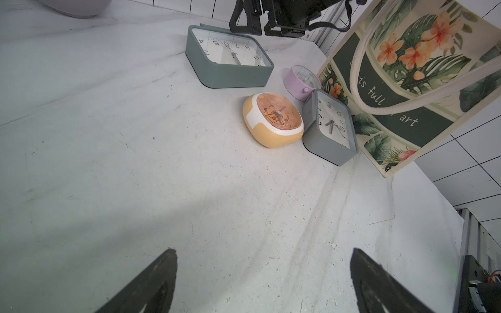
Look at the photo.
Q1. By how much, and which way, is the orange clock @ (274,119) off to the side of the gripper (mm)?
A1. right by 23

Q2. In the direction the gripper is pointing, how far off is the sage-green square clock @ (230,56) (mm)? Digits only.
A2. 296

Q3. What about the canvas bag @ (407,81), within 230 mm of the jaw tips?
A3. nope

Q4. how far till the fingertips are even with the grey clock @ (329,127)
Report lengths in mm. Digits only.
A4. 253

Q5. By how much should the gripper move forward to bring its tips level with the orange clock @ (274,119) (mm)? Digits only.
A5. 202

Q6. How far left or right, up or down, and forward or back must the fingertips move to reach the small lilac clock @ (301,78) (mm)?
A6. right by 97 / up by 56 / forward by 375

